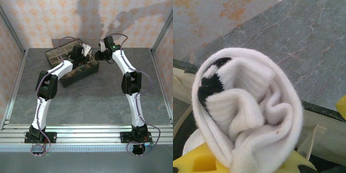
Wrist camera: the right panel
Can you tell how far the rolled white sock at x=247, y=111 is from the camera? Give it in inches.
It's about 2.3 in away.

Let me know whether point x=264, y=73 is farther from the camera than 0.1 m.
No.

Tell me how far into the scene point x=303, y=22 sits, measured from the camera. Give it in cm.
30.1 cm.

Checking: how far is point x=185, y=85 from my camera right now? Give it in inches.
Roughly 6.2 in.

